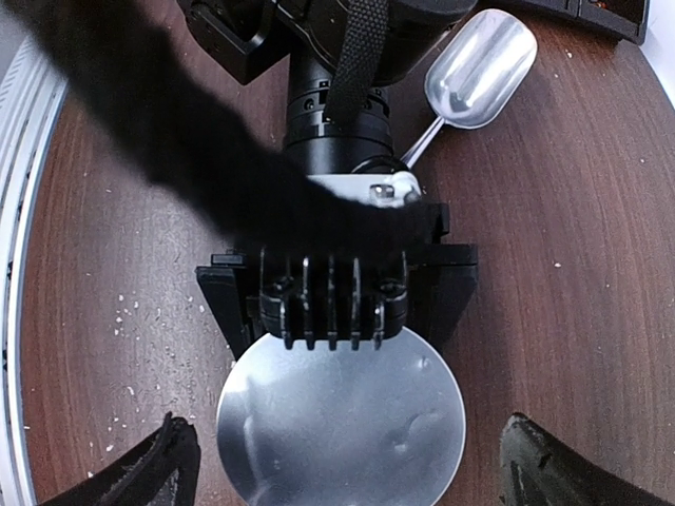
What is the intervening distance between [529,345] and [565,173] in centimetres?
14.5

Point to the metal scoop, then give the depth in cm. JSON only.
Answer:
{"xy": [480, 67], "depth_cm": 22.8}

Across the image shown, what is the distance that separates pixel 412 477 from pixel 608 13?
484 millimetres

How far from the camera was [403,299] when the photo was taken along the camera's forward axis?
3.01 inches

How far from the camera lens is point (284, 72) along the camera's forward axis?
26.3 centimetres

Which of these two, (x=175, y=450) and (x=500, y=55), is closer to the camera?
(x=175, y=450)

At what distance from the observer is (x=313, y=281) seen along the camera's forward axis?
0.248 feet

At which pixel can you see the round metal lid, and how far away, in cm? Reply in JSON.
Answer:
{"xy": [340, 422], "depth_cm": 10.5}

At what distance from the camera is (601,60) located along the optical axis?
0.302m

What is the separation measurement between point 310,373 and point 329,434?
21 millimetres

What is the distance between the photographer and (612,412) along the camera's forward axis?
0.654 ft

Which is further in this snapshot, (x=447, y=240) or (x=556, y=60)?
(x=556, y=60)

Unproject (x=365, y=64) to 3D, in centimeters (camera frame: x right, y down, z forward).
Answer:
(0.8, -6.8, 11.8)

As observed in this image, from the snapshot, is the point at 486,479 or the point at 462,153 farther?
the point at 462,153

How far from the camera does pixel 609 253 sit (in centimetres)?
23.4

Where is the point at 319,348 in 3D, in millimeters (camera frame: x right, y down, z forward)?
(-8, 31, 110)

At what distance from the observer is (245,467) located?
99mm

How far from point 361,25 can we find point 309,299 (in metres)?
0.091

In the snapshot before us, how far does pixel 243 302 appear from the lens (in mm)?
156
